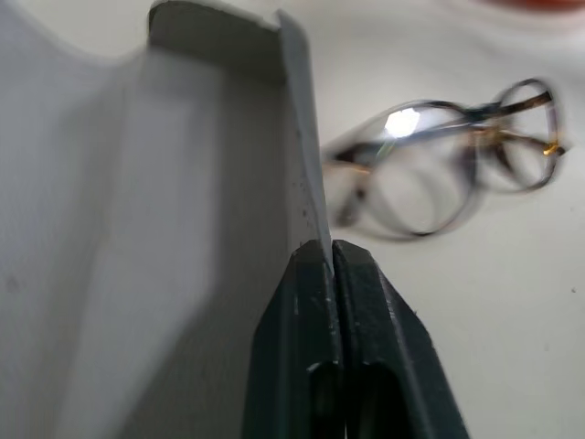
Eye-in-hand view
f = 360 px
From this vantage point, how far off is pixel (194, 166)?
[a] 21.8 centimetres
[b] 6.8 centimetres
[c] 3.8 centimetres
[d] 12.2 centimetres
[d]

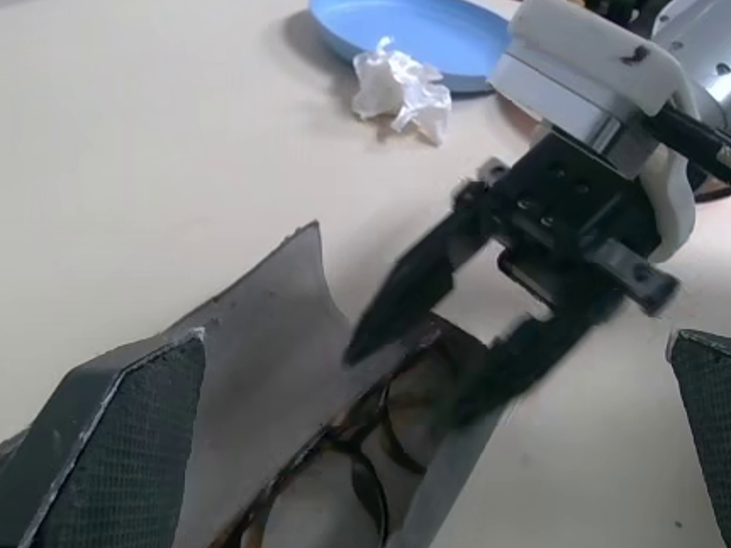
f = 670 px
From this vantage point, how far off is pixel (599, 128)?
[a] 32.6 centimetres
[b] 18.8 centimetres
[b]

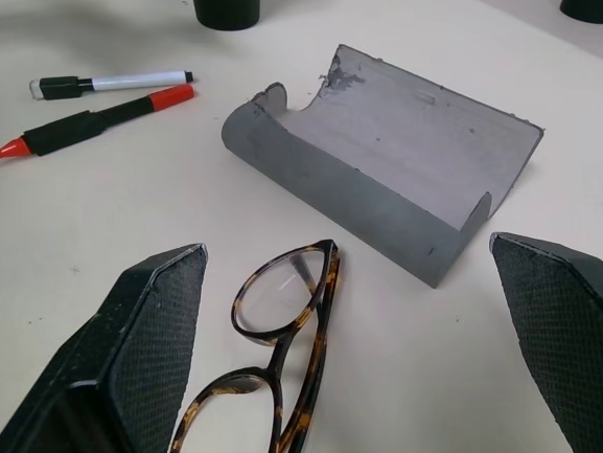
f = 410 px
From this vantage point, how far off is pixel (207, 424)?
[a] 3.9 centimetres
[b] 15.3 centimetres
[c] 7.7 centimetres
[b]

